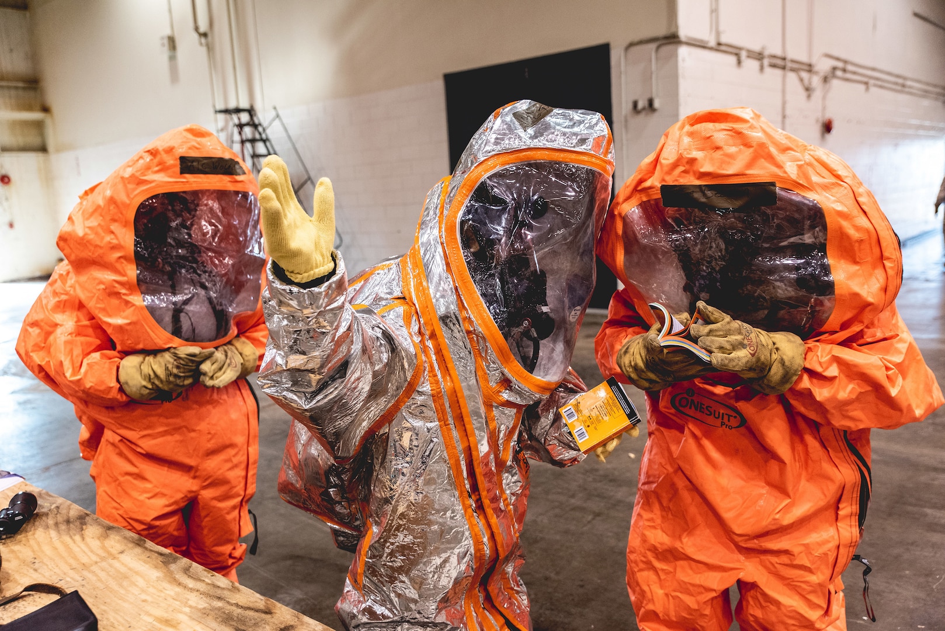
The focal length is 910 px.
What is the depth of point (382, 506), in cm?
200.9
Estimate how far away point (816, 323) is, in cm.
209.5
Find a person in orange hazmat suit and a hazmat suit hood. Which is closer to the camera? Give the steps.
Person in orange hazmat suit: pixel (163, 345), depth ≈ 255.1 cm
Hazmat suit hood: pixel (751, 230), depth ≈ 210.6 cm
Comparison: 210.6 < 255.1
Closer: hazmat suit hood
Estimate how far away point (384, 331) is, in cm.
187.1
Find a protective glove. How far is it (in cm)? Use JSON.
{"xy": [295, 224], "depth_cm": 168.1}
